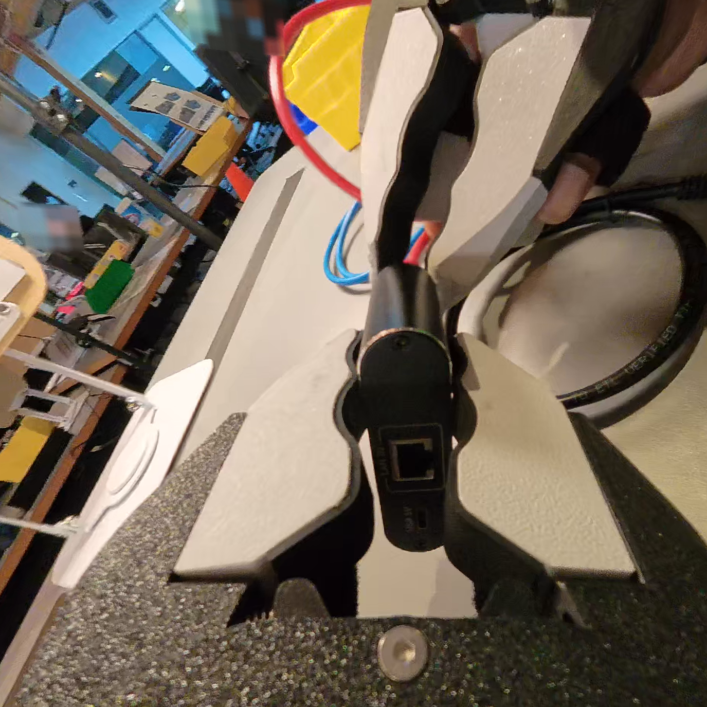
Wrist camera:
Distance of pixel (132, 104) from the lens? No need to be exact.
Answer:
It's 275 centimetres away.
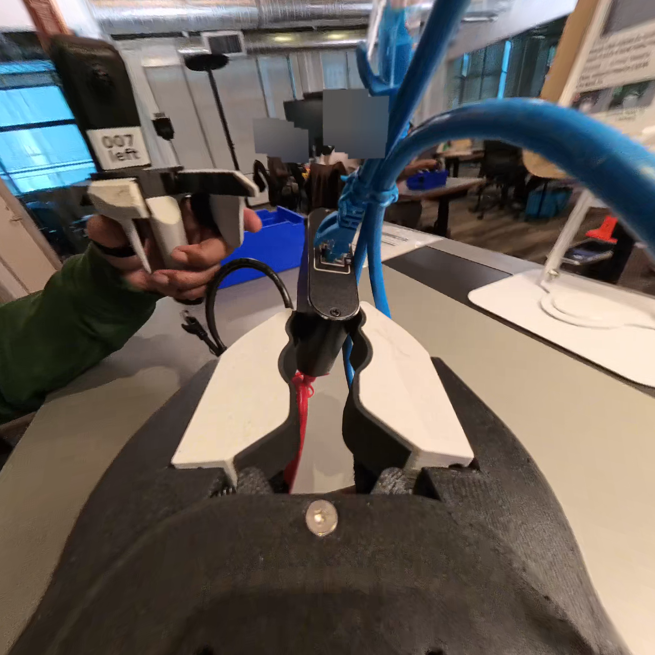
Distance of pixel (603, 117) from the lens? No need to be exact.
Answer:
It's 31 centimetres away.
